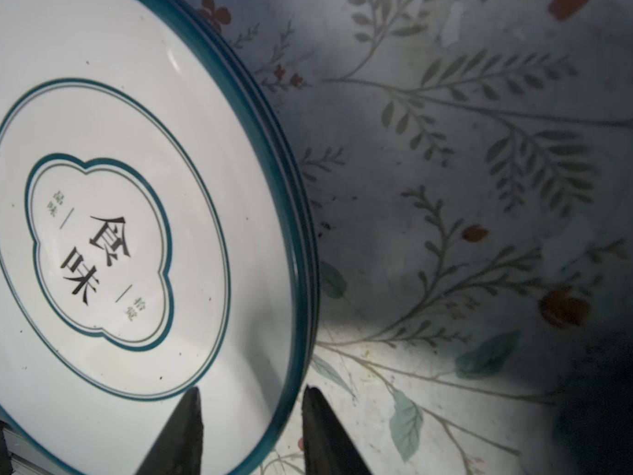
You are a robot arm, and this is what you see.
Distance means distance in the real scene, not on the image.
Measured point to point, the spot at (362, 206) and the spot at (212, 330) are 2.8 inches apart.
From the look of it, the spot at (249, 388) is 4.3 inches from the camera.
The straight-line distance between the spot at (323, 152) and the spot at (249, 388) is 3.2 inches.
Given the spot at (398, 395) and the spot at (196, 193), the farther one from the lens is the spot at (398, 395).
